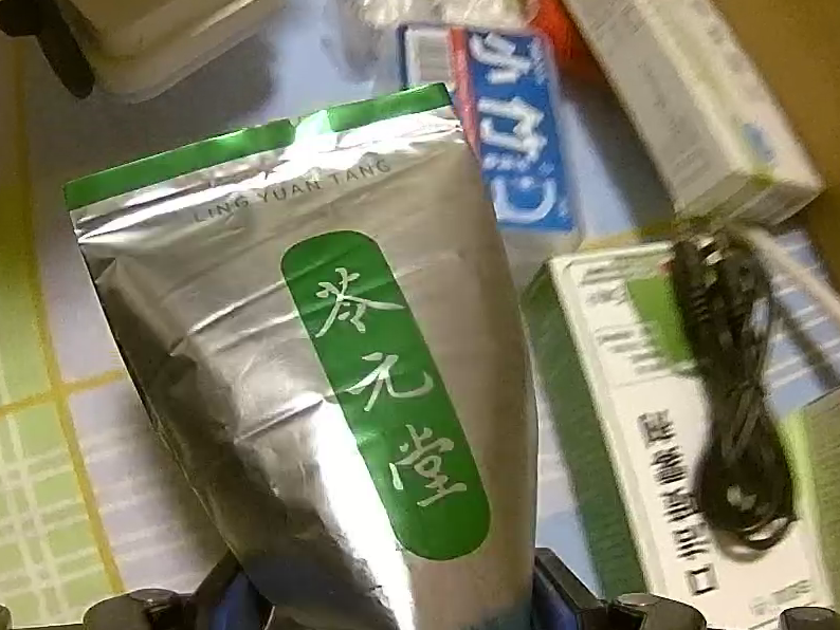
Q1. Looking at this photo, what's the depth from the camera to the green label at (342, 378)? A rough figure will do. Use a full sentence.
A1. In camera coordinates, the green label at (342, 378) has a depth of 10 cm.

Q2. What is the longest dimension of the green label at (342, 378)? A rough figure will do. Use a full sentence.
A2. The maximum extent of the green label at (342, 378) is roughly 5 cm.

